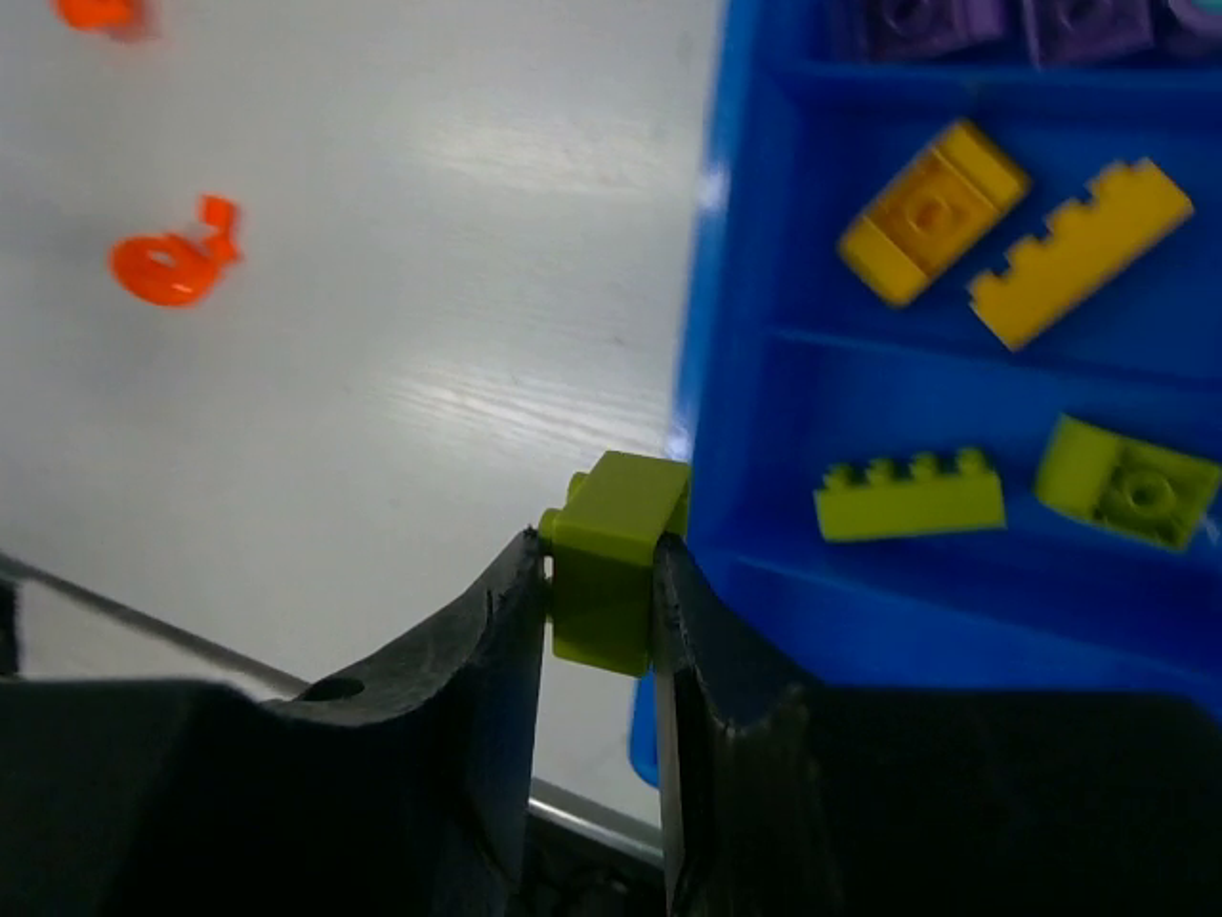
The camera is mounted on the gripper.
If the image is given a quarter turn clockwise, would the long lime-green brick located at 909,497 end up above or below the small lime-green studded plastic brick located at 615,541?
below
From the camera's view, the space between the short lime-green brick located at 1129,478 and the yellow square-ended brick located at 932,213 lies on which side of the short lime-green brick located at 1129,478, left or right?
left
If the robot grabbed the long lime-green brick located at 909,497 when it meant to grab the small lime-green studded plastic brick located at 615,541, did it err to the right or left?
right
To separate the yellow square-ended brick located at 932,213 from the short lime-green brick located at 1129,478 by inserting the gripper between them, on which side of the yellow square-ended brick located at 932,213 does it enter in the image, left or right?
right
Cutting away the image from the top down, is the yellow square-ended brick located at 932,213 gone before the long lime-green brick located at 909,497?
yes
